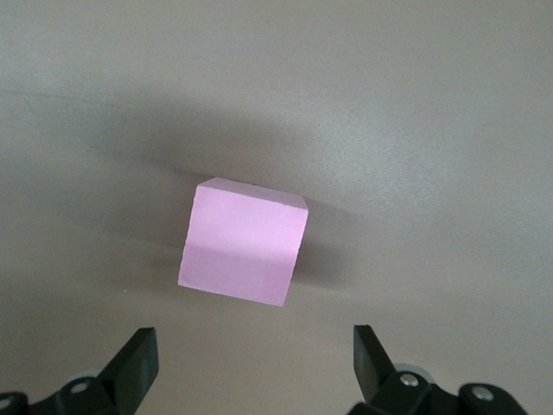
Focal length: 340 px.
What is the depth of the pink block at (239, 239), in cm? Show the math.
Actual size ≈ 6.2 cm
Opposite edges: (188, 229), (297, 252)
Size in the image = √((297 − 188)² + (252 − 229)²) = 111 px
Depth = focal length × actual size / size in the image = 340 × 6.2 / 111 = 19.0 cm
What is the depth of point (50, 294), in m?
0.253
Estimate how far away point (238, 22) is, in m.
0.219
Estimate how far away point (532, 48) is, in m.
0.224
